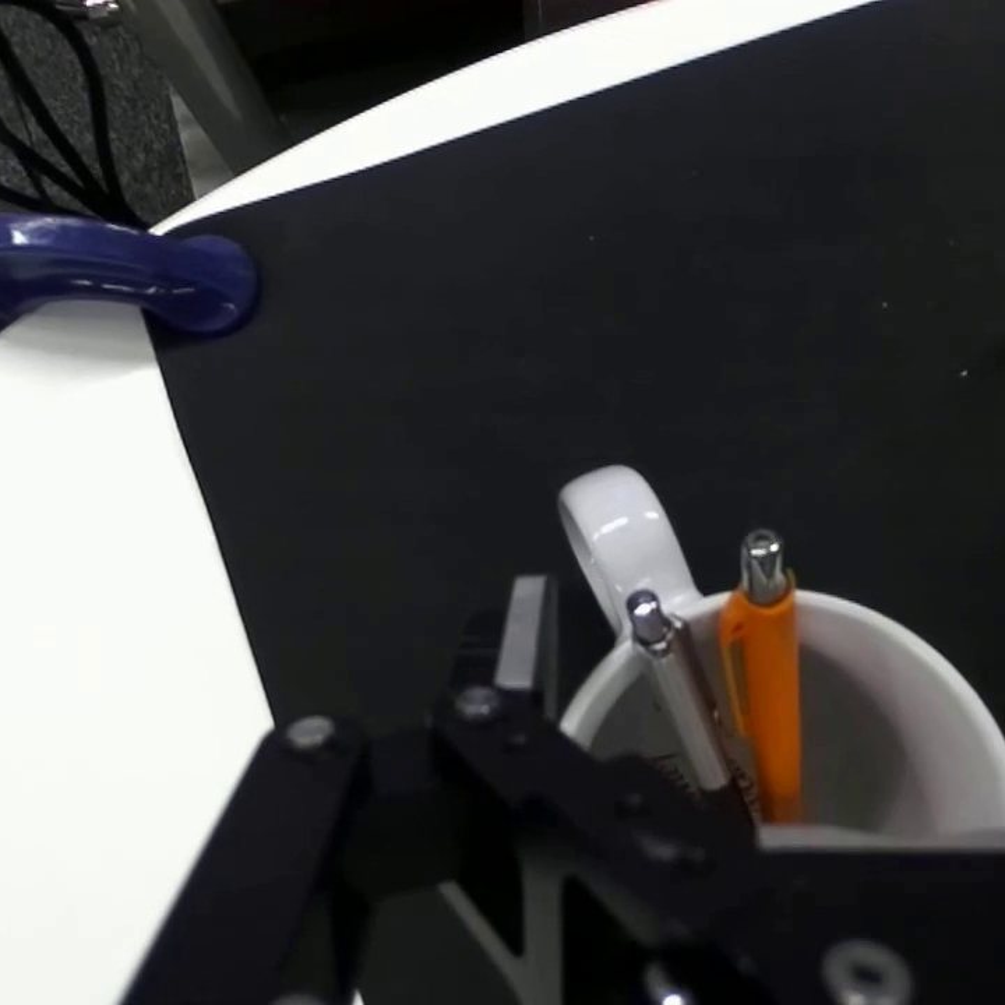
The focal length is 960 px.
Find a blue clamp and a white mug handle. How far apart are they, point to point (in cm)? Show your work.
Blue clamp: pixel (3, 263), depth ~ 25.7 cm
White mug handle: pixel (610, 511), depth ~ 19.4 cm
Difference across the image ~ 17.6 cm
Depth difference = 25.7 - 19.4 = 6.3 cm
Distance = sqrt(difference across the image**2 + depth difference**2) = sqrt(17.6**2 + 6.3**2) = 18.7 cm
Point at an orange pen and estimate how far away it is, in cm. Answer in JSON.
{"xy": [772, 700], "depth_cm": 16.9}
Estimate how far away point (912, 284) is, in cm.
29.3
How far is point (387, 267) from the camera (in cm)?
28.9
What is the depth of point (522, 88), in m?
0.302
